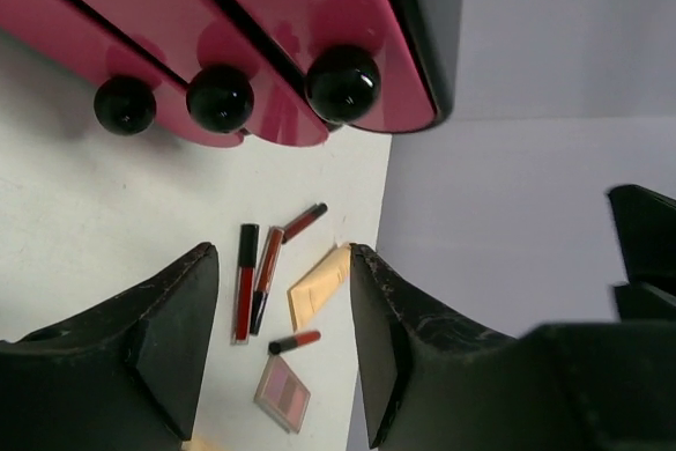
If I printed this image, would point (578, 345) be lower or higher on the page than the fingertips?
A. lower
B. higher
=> A
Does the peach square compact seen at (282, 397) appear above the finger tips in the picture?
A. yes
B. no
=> B
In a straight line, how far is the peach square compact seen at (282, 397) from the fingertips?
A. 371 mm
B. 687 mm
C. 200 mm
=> A
